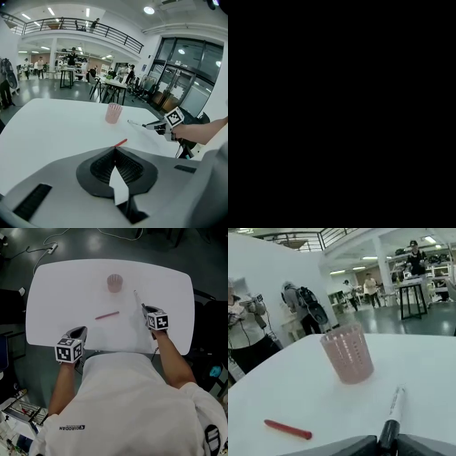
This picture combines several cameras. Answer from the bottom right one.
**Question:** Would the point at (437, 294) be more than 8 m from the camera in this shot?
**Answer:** No

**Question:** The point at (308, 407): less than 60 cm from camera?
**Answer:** Yes

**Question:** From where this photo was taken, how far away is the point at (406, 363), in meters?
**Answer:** 0.278 m

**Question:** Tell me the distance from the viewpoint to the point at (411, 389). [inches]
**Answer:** 8.1 in

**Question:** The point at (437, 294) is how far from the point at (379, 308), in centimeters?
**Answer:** 204.7 cm

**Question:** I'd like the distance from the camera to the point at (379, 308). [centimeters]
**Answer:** 467.1 cm

